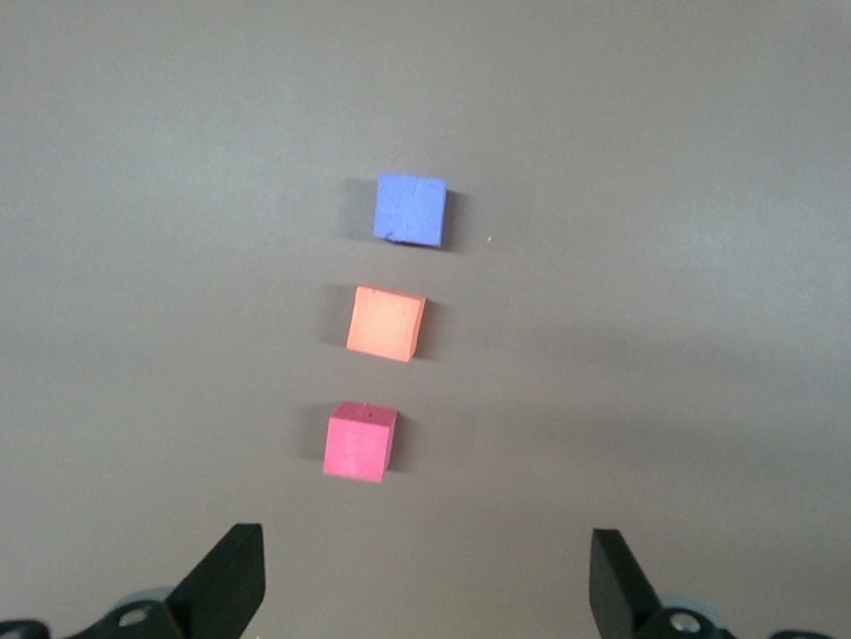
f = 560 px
The Euclidean distance from the gripper fingertips to the orange block is 0.382m.
The TCP, moving up or down in the tool frame to center on the purple cube located at (411,211), needs to go 0.159m up.
The lateral shift required before the jaws line up with the pinkish-red cube located at (360,443) is 0.092m left.
In the pointing direction, the distance still to close between the jaws and the purple cube located at (411,211) is 0.365m.
